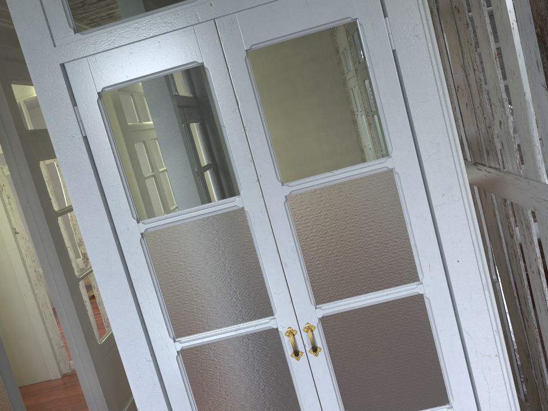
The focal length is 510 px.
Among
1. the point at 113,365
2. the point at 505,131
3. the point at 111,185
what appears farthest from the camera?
the point at 113,365

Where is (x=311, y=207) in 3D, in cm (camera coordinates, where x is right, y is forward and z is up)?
(12, 169, -1)

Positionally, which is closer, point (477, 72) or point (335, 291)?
point (335, 291)

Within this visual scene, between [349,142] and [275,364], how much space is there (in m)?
0.81

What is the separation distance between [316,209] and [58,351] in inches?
165

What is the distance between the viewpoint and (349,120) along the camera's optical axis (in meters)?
1.64

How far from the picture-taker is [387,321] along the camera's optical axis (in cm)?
175

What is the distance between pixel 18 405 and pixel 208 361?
3.86ft

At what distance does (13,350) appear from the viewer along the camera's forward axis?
4.97 metres

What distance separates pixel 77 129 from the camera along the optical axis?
166cm

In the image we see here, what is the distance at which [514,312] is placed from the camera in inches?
94.6

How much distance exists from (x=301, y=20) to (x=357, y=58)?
21cm

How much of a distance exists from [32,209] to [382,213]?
2.18 m

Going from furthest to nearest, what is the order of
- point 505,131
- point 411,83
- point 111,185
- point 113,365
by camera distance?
1. point 113,365
2. point 505,131
3. point 111,185
4. point 411,83

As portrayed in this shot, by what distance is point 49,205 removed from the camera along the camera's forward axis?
10.0 ft

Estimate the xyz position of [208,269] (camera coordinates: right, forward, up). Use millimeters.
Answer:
(-224, 1753, -217)

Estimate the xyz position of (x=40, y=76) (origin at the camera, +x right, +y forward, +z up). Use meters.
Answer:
(-0.76, 1.64, 0.42)

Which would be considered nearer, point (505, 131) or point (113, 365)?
point (505, 131)

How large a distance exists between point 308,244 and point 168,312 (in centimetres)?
54

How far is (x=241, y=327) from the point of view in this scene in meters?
1.77

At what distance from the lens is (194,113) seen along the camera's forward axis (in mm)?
1659

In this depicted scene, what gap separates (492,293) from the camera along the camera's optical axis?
5.63 feet

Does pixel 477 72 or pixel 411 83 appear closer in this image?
pixel 411 83
